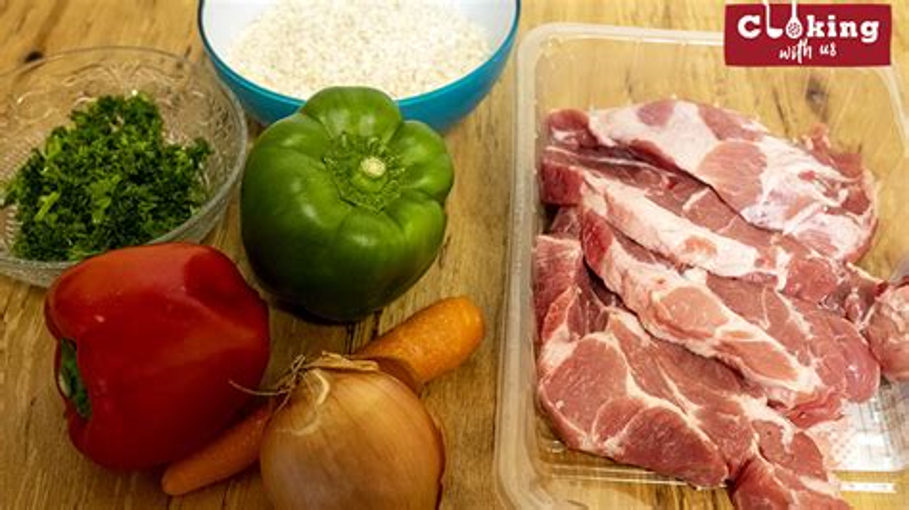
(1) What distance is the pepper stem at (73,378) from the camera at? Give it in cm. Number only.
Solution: 53.6
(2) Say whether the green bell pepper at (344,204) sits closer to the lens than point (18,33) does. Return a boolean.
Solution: True
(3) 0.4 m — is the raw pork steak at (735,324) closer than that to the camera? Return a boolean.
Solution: False
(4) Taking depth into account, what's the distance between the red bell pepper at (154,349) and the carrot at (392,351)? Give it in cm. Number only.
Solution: 10.6
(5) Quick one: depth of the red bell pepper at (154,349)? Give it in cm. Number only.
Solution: 53.1
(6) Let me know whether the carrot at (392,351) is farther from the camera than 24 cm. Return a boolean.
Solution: True
